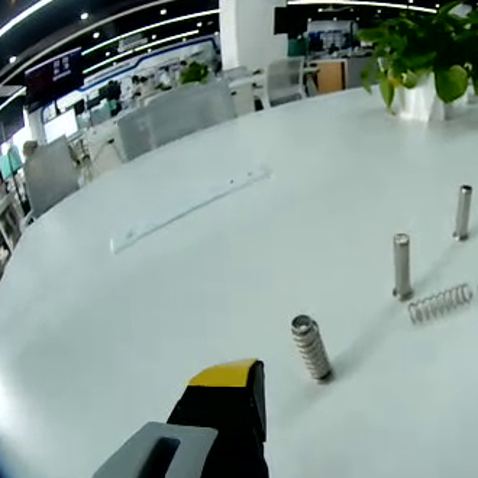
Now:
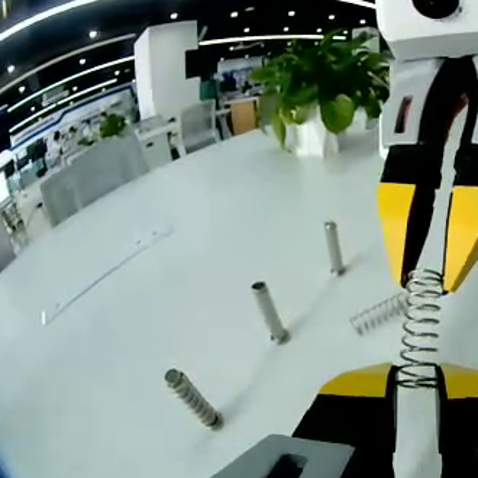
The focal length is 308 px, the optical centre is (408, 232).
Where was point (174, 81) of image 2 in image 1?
[261, 36]
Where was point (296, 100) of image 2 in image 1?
[410, 64]
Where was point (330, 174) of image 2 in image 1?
[438, 141]
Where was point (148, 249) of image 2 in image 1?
[243, 190]
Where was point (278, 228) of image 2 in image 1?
[392, 186]
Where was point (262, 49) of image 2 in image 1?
[351, 14]
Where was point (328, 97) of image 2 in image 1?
[441, 66]
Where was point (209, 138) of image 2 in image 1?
[295, 93]
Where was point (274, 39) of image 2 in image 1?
[364, 5]
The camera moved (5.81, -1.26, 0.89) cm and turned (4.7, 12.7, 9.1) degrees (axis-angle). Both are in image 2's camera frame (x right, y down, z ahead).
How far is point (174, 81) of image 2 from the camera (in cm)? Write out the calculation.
In image 1: (261, 36)
Lens distortion: too large to triangulate
Depth by eye ≈ 343.3 cm
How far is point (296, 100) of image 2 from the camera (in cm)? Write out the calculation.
In image 1: (410, 64)
Lens distortion: too large to triangulate
Depth by eye ≈ 57.6 cm
